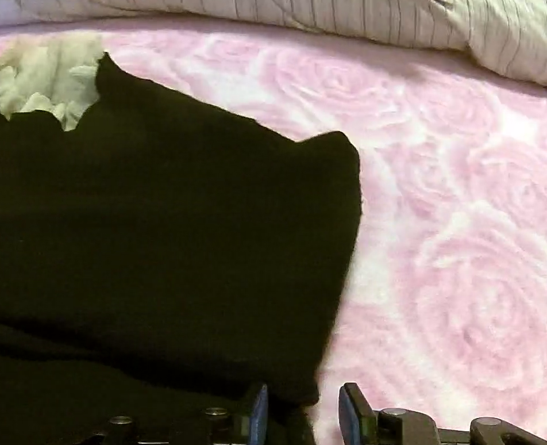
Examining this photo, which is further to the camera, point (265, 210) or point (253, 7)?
point (253, 7)

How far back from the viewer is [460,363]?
198mm

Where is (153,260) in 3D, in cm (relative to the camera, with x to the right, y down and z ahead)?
(-5.4, 1.6, 18.8)

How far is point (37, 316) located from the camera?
15.7 centimetres

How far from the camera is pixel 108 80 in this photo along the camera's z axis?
0.274 meters

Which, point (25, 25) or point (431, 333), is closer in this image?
point (431, 333)

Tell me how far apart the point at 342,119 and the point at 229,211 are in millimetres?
139

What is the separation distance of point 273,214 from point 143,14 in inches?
12.43

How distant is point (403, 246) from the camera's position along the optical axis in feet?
0.803

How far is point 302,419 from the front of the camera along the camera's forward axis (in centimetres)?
14.7

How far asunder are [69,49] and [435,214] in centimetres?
29.0

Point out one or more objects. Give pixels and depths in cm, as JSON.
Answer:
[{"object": "pink blanket", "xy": [504, 267], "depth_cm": 24.5}, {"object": "ruffled fabric", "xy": [45, 76], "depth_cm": 27.8}, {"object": "black garment", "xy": [103, 214], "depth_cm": 21.8}]

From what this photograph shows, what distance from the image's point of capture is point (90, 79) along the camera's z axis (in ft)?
0.907

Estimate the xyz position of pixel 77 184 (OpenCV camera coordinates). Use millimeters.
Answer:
(-114, -25, 232)

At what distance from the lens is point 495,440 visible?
0.239ft

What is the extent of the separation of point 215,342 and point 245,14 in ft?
1.139

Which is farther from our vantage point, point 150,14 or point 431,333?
point 150,14

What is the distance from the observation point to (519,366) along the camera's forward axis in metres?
0.199
